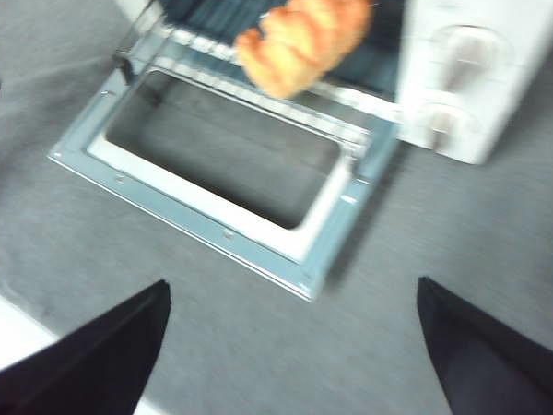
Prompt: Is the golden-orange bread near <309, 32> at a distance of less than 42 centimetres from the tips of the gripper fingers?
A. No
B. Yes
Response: B. Yes

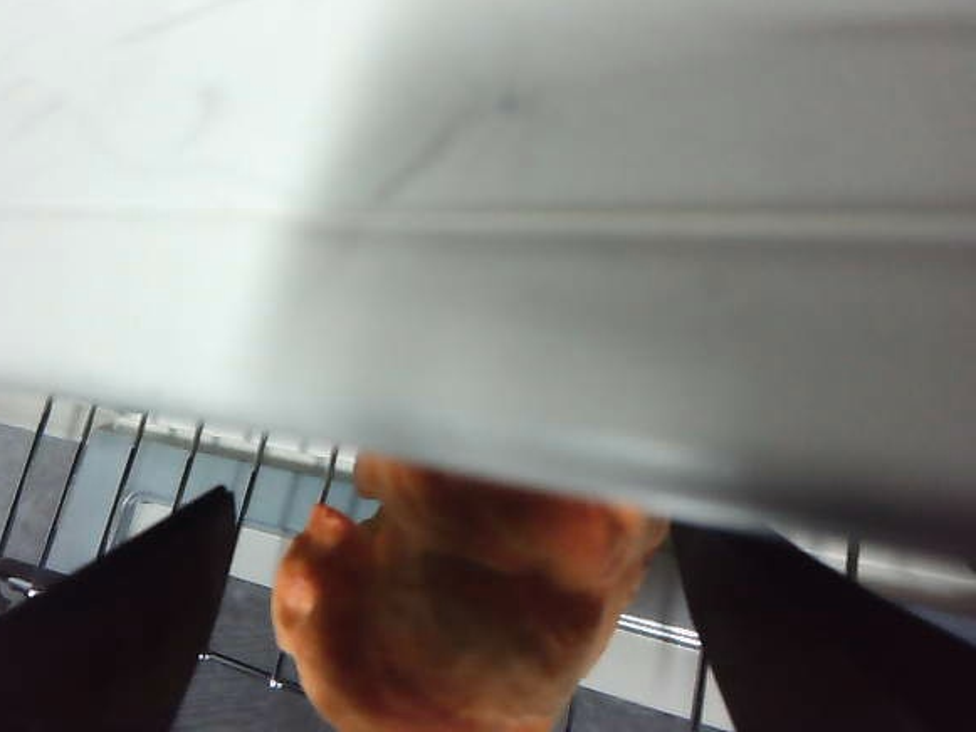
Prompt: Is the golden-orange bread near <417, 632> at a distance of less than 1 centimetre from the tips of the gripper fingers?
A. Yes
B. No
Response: B. No

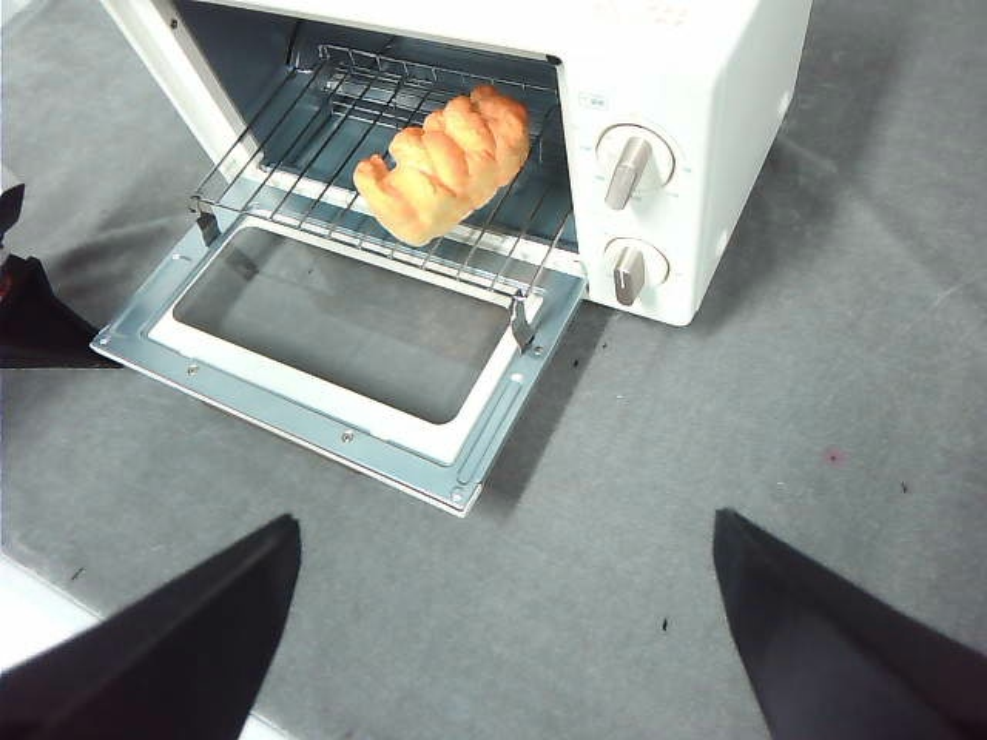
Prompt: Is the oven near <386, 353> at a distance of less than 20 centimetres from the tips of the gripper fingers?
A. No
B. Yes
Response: A. No

